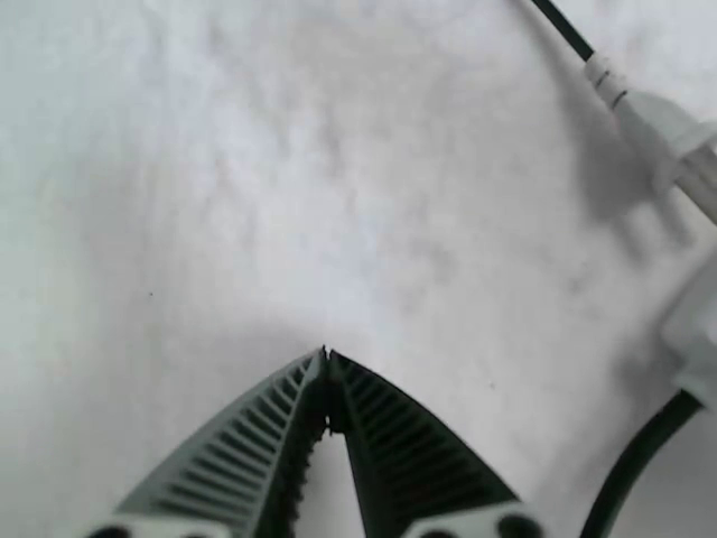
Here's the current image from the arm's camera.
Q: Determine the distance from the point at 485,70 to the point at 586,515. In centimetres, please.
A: 12.2 cm
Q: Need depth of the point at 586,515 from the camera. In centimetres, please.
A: 12.4 cm
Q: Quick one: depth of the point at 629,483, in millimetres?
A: 118 mm
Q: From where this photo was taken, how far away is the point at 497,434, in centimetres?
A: 13.1 cm
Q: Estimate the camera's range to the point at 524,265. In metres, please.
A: 0.137 m
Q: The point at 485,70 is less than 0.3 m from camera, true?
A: yes
